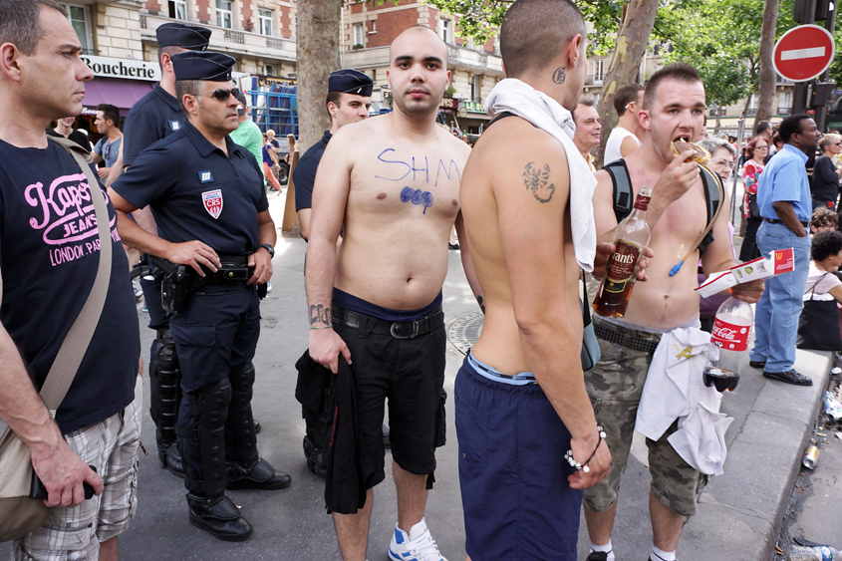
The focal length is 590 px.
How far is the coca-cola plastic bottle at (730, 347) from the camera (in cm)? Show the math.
Opposite edges: (737, 299), (718, 391)
Physical size ≈ 40.0 cm
Size in pixels = √((737 - 718)² + (391 - 299)²) = 94 px
Distance = focal length · physical size / size in pixels = 590 · 40.0 / 94 = 251.1 cm
